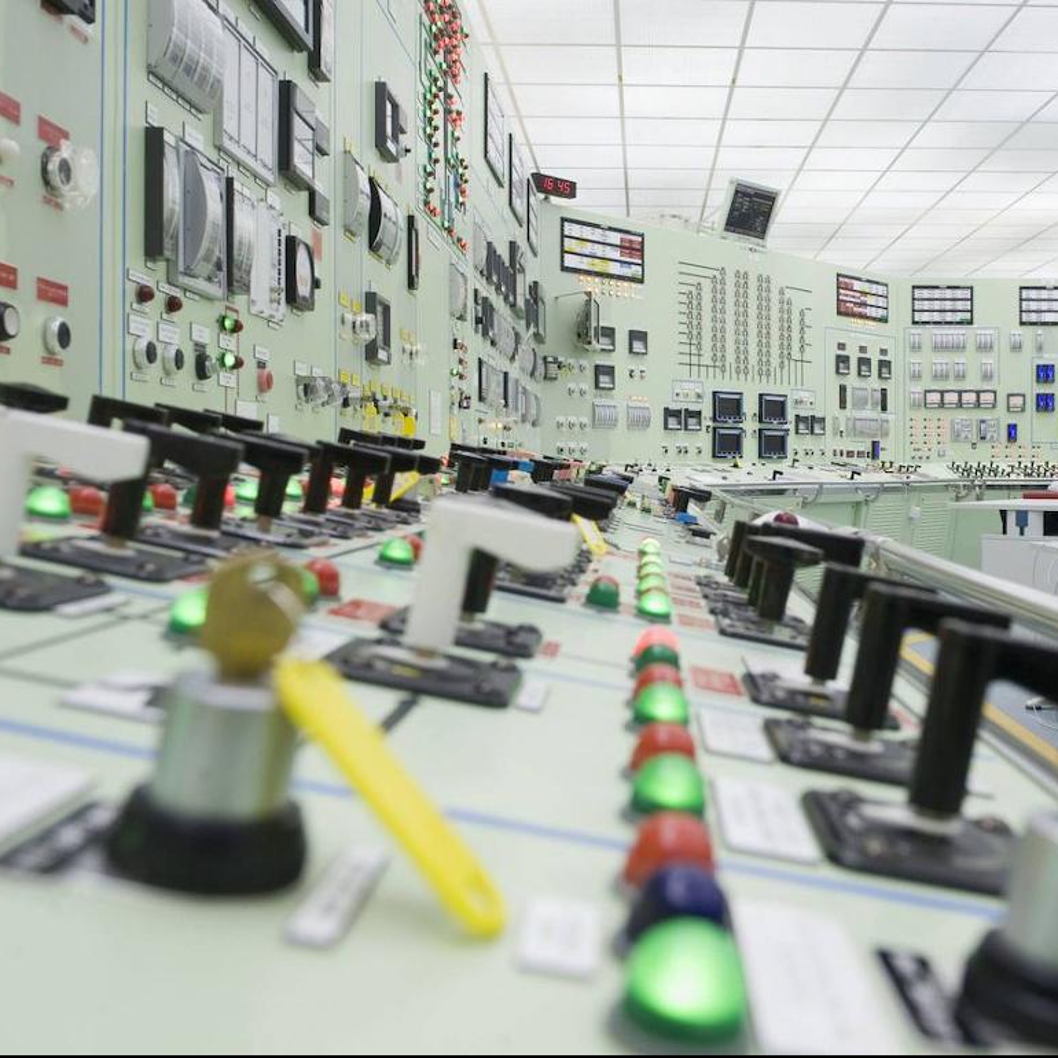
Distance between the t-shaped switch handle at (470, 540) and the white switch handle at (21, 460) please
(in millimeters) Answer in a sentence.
From the t-shaped switch handle at (470, 540) to the white switch handle at (21, 460) it is 158 millimeters.
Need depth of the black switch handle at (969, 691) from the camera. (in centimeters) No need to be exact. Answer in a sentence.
From where the picture was taken, the black switch handle at (969, 691) is about 32 centimeters away.
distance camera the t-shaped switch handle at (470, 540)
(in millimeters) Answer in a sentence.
The t-shaped switch handle at (470, 540) has a depth from the camera of 387 millimeters.
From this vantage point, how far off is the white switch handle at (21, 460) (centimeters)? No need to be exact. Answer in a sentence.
The camera is separated from the white switch handle at (21, 460) by 39 centimeters.
